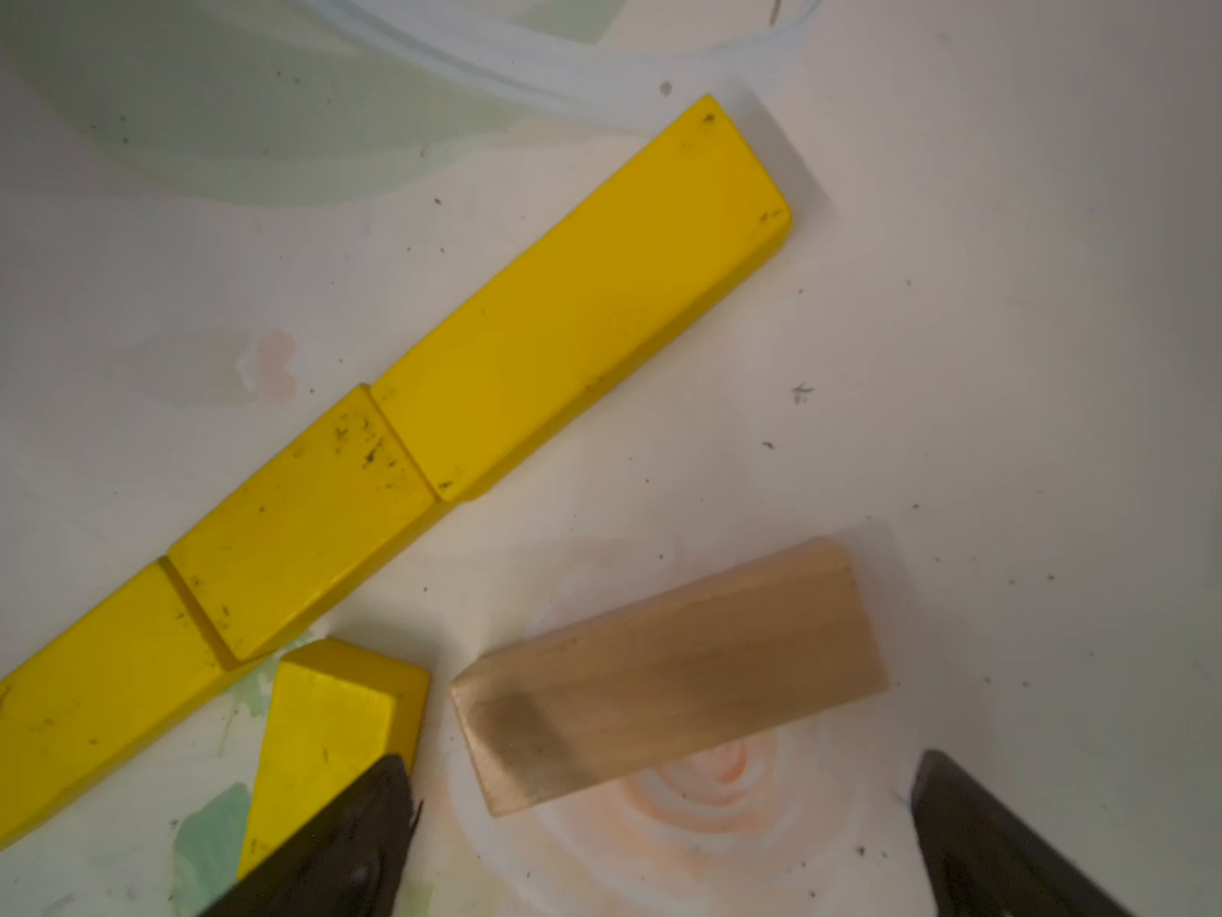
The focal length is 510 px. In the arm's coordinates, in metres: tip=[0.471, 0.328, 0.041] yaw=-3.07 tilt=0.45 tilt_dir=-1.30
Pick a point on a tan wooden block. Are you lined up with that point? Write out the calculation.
Tan wooden block: at (736, 654)
Spot straight below the gripper: (668, 732)
Error right in the picture ≈ 0.013 m
Error up in the picture ≈ 0.016 m
Picture right, in the arm's axes = (cos(yaw), sin(yaw)) = (cos(-3.07), sin(-3.07)) = (-0.997, -0.072)
Picture up, in the arm's axes = (-sin(yaw), cos(yaw)) = (0.072, -0.997)
Move = error right × picture right + error up × picture up = 0.013 × (-0.997, -0.072) + 0.016 × (0.072, -0.997) = (-0.012, -0.017) m
Goal = tip + move = (0.471, 0.328) + (-0.012, -0.017) = (0.459, 0.311) m
Length of the move = √((-0.012)² + (-0.017)²) = 0.021 m
Lined up (within 0.02 m)? 0.021 ≥ 0.02, so no
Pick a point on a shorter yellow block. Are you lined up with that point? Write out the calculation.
Shorter yellow block: at (349, 698)
Spot straight below the gripper: (668, 732)
Error right in the picture ≈ -0.074 m
Error up in the picture ≈ 0.002 m
Picture right, in the arm's axes = (cos(yaw), sin(yaw)) = (cos(-3.07), sin(-3.07)) = (-0.997, -0.072)
Picture up, in the arm's axes = (-sin(yaw), cos(yaw)) = (0.072, -0.997)
Move = error right × picture right + error up × picture up = -0.074 × (-0.997, -0.072) + 0.002 × (0.072, -0.997) = (0.074, 0.003) m
Goal = tip + move = (0.471, 0.328) + (0.074, 0.003) = (0.545, 0.331) m
Length of the move = √(0.074² + 0.003²) = 0.074 m
Lined up (within 0.02 m)? 0.074 ≥ 0.02, so no
